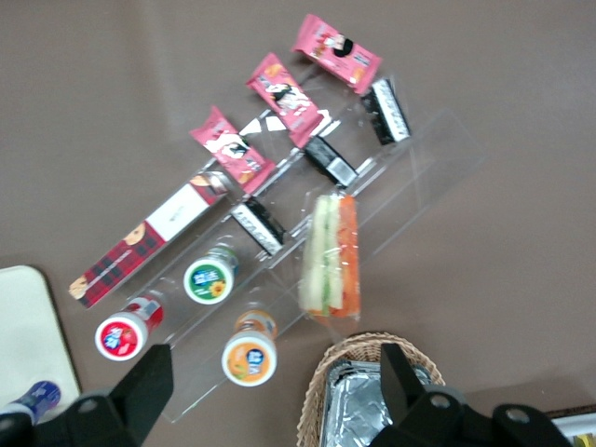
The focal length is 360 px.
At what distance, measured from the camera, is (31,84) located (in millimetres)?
551

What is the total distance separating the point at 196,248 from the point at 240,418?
31.1 centimetres

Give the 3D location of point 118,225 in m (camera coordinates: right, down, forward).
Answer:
(-0.297, 0.003, 0.578)

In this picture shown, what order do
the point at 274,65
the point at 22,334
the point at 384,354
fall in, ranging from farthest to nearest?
the point at 22,334 > the point at 274,65 > the point at 384,354

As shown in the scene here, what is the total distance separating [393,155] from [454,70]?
6.45 inches

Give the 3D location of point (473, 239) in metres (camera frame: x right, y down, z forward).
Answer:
(0.287, 0.026, 0.597)

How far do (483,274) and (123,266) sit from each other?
0.561 m

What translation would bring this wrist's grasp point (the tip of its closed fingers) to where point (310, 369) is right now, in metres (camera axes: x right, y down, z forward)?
(0.024, 0.196, 0.460)

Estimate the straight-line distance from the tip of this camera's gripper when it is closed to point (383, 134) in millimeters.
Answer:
361

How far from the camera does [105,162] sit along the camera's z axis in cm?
56.7

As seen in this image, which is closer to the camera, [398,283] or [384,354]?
[384,354]

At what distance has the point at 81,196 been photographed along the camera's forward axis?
1.875 ft

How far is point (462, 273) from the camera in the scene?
603mm

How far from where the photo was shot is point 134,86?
55.5 centimetres

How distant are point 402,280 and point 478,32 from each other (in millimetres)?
414

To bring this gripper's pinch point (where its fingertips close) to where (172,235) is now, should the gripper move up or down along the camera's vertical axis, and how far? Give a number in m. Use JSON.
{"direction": "up", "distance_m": 0.039}

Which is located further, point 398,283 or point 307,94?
point 398,283

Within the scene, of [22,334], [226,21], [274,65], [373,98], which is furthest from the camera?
[22,334]

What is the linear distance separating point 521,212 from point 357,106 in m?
0.327

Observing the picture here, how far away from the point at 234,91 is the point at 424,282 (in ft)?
1.441

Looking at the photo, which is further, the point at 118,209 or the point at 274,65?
the point at 118,209

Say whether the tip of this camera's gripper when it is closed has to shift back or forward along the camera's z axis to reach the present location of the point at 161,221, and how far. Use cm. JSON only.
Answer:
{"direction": "forward", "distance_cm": 31.3}

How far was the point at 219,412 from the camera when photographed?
619 mm

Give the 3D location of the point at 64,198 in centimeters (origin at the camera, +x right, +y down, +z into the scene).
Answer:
(-38.1, -4.0, 57.1)

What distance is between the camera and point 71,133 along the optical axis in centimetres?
56.0

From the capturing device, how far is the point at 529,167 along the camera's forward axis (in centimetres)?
58.6

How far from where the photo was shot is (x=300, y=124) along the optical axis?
0.505m
